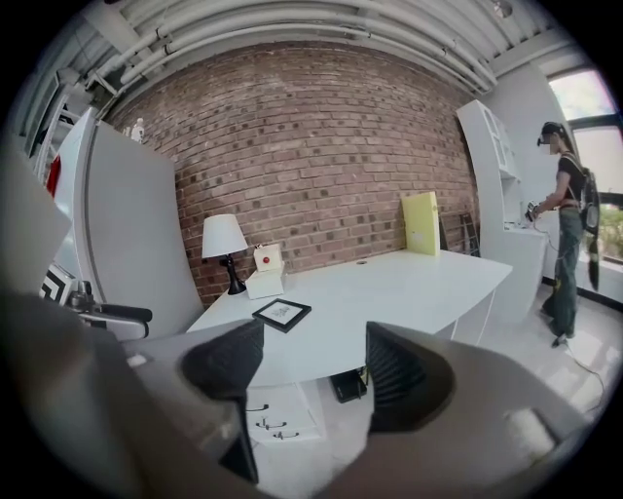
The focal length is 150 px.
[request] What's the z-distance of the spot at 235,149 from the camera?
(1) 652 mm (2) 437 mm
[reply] (1)
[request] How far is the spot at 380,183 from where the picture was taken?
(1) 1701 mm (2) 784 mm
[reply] (2)
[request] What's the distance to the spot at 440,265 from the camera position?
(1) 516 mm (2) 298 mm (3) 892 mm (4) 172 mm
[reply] (1)
